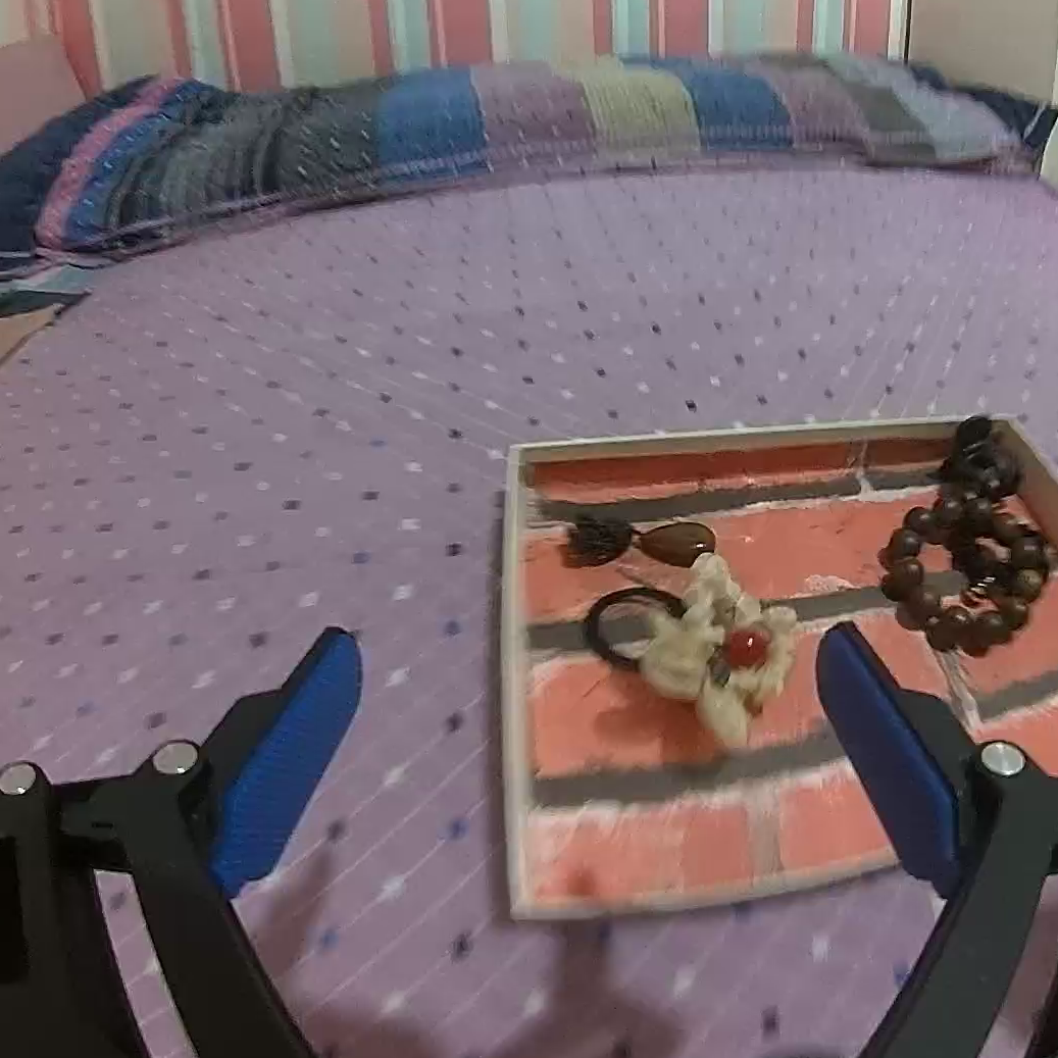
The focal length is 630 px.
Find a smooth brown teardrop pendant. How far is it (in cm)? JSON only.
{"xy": [676, 545], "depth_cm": 32.0}
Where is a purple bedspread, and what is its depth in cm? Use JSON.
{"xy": [252, 448], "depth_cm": 41.2}
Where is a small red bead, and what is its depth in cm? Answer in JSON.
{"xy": [745, 646], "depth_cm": 25.5}
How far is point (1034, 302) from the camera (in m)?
0.556
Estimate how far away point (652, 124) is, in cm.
86.8
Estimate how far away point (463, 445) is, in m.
0.402
